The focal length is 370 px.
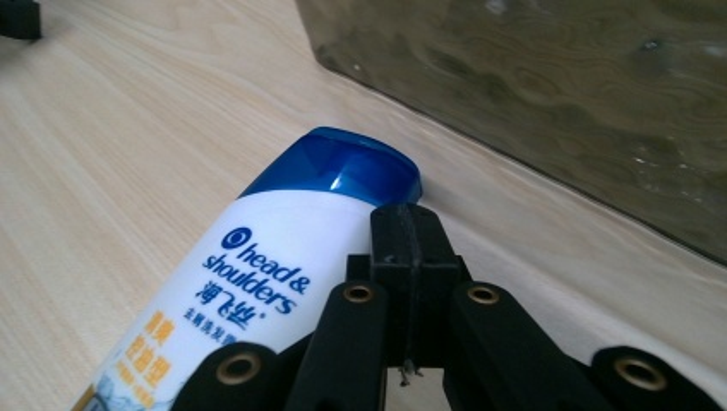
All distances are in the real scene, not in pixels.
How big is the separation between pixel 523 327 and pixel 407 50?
103mm

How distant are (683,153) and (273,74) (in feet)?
0.537

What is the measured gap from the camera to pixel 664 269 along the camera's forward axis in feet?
0.379

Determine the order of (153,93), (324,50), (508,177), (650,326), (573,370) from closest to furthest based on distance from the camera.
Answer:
(573,370)
(650,326)
(508,177)
(324,50)
(153,93)

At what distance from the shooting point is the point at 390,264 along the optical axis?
0.243 ft

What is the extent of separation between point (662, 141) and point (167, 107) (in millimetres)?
200

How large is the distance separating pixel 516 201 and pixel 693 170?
0.050 metres

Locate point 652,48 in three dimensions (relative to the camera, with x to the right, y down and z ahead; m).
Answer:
(0.061, -0.033, 0.078)

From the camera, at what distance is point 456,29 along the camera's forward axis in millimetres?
109

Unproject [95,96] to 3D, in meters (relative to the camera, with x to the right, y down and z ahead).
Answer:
(-0.144, -0.058, 0.199)

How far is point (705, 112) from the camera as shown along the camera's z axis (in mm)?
82

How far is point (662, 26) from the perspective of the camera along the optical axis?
74 mm

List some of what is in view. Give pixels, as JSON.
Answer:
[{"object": "cap", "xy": [343, 168]}]

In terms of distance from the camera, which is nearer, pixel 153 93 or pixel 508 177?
pixel 508 177

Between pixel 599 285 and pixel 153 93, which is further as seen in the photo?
pixel 153 93

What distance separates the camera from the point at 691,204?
0.336 feet

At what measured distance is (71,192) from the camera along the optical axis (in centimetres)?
17.0

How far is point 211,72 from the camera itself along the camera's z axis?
0.193m
